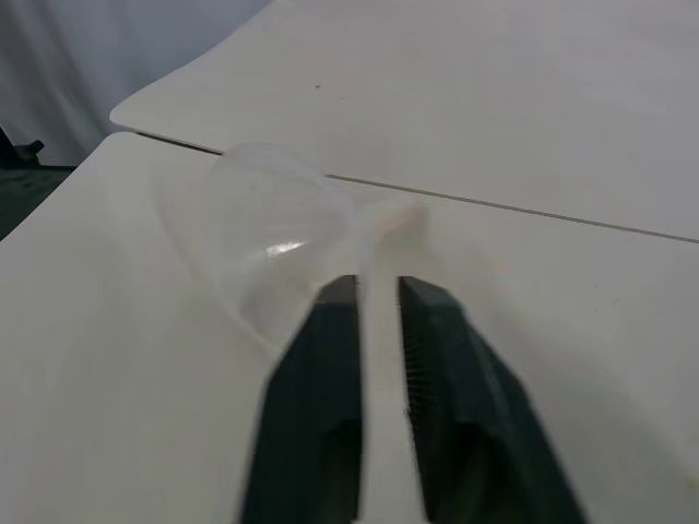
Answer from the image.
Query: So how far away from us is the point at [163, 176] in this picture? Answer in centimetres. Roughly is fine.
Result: 21
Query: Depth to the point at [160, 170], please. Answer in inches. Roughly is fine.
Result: 8
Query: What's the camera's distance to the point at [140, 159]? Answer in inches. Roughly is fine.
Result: 9
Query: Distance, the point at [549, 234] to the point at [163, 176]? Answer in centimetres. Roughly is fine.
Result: 18
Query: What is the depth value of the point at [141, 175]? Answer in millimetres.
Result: 211
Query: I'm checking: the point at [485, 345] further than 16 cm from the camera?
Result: Nope.
